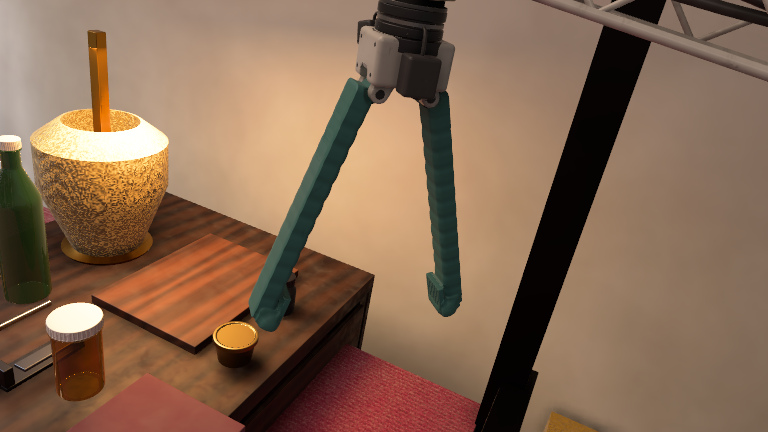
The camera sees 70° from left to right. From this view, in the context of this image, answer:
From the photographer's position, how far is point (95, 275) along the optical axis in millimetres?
1165

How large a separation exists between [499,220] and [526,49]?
0.453 metres

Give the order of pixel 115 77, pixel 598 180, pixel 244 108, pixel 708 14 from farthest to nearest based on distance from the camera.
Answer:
pixel 115 77, pixel 244 108, pixel 708 14, pixel 598 180

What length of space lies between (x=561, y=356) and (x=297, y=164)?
975 mm

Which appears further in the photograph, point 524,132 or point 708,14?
point 524,132

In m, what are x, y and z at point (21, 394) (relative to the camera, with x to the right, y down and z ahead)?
(-0.567, 0.279, 0.862)

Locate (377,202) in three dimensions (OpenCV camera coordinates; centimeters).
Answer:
(-2.0, -4.1, 165.9)

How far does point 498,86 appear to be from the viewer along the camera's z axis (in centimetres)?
139.4

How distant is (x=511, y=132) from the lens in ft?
4.655

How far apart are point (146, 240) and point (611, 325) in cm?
120.6

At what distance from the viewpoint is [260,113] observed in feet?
5.687

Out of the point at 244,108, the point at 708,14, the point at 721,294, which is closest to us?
the point at 708,14

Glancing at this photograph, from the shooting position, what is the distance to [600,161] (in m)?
0.866

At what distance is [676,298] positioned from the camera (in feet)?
4.532

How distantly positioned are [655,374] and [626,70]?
98.9 cm

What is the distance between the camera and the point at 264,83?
1.690 m

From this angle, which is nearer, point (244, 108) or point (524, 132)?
point (524, 132)

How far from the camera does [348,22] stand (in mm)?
1508

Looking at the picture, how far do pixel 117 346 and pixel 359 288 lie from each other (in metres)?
0.520

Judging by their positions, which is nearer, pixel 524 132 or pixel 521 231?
pixel 524 132

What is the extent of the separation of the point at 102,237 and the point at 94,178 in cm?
15.3

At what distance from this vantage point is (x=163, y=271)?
118.4 centimetres

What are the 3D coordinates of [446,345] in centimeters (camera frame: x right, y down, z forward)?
(19.6, 40.6, 172.5)
